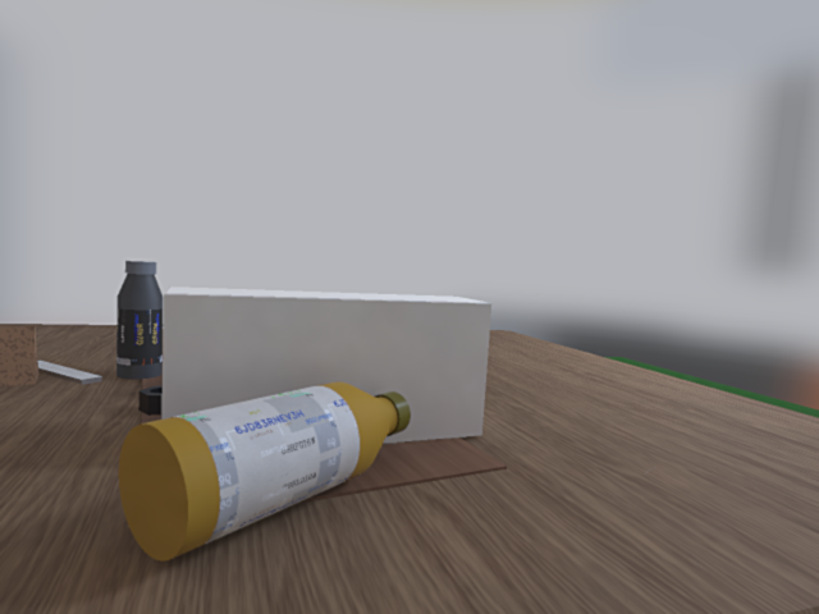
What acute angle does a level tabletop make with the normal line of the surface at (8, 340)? Approx. 0°.
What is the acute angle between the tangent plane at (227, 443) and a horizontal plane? Approx. 44°.
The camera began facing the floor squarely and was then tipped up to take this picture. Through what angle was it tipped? Approx. 85°.
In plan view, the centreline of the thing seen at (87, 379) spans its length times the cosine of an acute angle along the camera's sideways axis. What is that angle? Approx. 28°.
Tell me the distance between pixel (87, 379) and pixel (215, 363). Approx. 26.8 cm.
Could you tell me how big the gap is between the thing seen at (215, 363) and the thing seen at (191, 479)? Approx. 0.5 cm.
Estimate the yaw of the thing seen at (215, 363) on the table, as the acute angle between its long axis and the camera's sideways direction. Approx. 22°.
